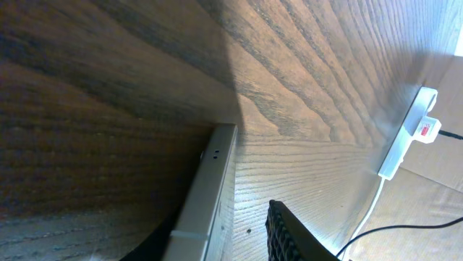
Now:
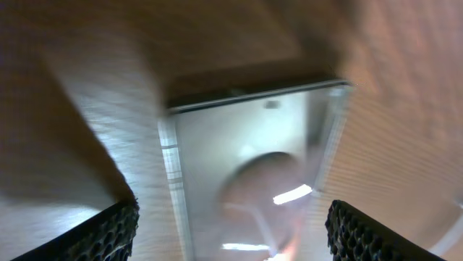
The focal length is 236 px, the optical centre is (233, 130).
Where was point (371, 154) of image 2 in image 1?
[286, 178]
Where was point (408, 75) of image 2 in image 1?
[298, 102]
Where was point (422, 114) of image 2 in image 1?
[322, 126]
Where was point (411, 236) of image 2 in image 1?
[345, 215]
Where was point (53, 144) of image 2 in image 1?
out of view
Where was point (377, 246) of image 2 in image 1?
on the gripper
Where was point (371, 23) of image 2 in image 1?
[242, 72]
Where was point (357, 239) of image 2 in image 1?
on the gripper
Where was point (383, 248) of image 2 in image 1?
on the gripper
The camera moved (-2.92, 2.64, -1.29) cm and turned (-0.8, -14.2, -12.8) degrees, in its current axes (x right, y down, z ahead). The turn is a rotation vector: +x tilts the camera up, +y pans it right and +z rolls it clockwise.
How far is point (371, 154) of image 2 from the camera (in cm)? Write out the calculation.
In image 1: (286, 178)
Lens distortion: small
Without the rotation = (286, 178) rotated by (0.8, 14.2, 12.8) degrees = (338, 197)
Parallax in y = 197 - 154 = 43 px
Pixels from centre = 197 - 130 = 67 px
Depth = (focal length · move down - pixels from centre · move ahead) / parallax = (236 · 2.64 - 67 · (-1.29)) / 43 = (623.04 - (-86.43)) / 43 = 709.47 / 43 = 16.5 cm
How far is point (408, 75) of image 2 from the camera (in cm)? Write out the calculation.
In image 1: (298, 102)
Lens distortion: small
Without the rotation = (298, 102) rotated by (0.8, 14.2, 12.8) degrees = (373, 119)
Parallax in y = 119 - 75 = 44 px
Pixels from centre = 119 - 130 = -11 px
Depth = (focal length · move down - pixels from centre · move ahead) / parallax = (236 · 2.64 - (-11) · (-1.29)) / 44 = (623.04 - 14.19) / 44 = 608.85 / 44 = 13.8 cm
